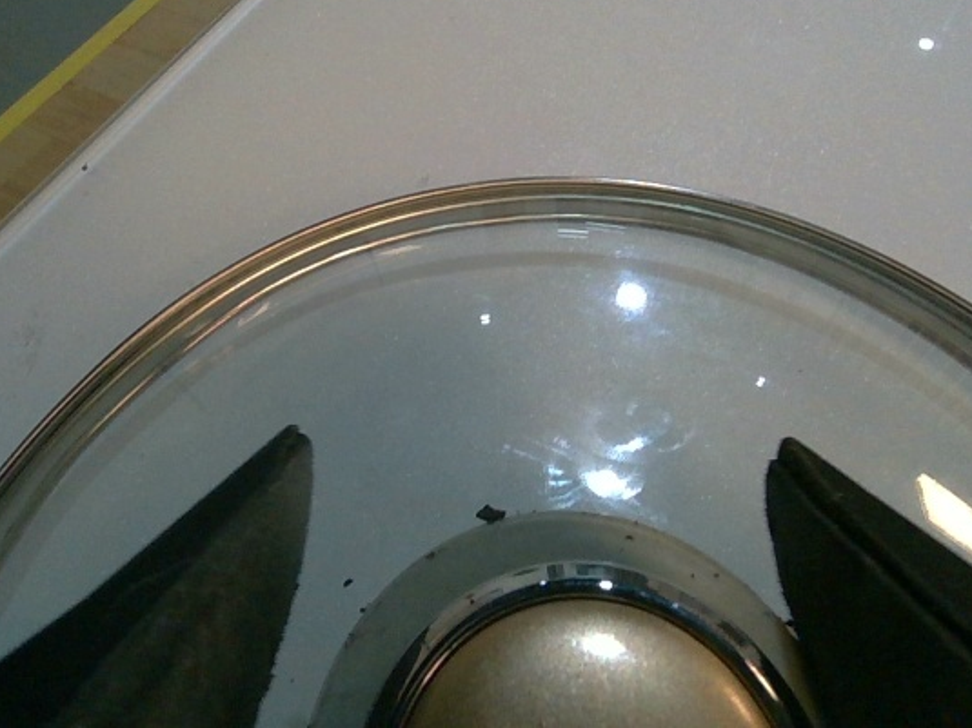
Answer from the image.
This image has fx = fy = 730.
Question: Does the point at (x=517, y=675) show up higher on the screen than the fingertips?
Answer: no

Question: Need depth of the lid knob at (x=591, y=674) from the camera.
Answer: about 6.9 cm

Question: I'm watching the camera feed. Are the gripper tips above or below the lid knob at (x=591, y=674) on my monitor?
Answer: above

